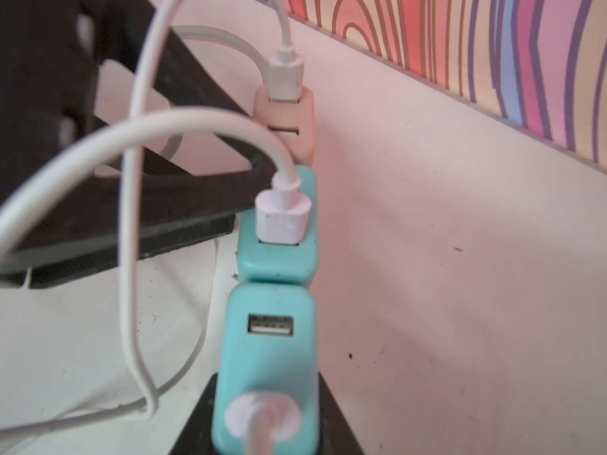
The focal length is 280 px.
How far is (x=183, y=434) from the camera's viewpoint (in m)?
0.065

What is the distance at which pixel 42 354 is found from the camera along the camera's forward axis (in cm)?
11.6

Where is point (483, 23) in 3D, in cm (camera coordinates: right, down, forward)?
(14.3, -15.4, 24.6)

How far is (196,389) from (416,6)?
1.058 feet

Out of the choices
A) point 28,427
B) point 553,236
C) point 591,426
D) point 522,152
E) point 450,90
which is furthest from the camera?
point 450,90

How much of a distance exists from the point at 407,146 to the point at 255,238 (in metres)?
0.171

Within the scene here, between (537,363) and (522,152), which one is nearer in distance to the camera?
(537,363)

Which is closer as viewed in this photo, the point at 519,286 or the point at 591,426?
the point at 591,426

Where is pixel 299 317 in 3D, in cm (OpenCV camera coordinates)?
(-0.2, 2.3, 7.5)

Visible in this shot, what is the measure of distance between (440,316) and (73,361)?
0.184 m

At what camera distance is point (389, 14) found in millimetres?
273

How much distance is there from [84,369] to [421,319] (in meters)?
0.168

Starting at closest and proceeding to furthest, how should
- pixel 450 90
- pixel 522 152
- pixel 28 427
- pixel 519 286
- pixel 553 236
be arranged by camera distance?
pixel 28 427, pixel 519 286, pixel 553 236, pixel 522 152, pixel 450 90

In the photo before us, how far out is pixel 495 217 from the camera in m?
0.195

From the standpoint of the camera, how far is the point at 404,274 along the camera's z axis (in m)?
0.165

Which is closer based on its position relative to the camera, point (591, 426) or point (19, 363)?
point (19, 363)

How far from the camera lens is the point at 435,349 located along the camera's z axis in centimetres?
14.8

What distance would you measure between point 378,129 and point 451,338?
5.60 inches

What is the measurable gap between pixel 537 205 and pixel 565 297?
0.059 metres

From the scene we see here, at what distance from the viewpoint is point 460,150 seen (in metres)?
0.221

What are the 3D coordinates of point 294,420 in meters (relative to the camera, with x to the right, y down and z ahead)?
(-0.003, 0.041, 0.062)

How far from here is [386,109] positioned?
23.4 cm

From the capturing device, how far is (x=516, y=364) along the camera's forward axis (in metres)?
0.151
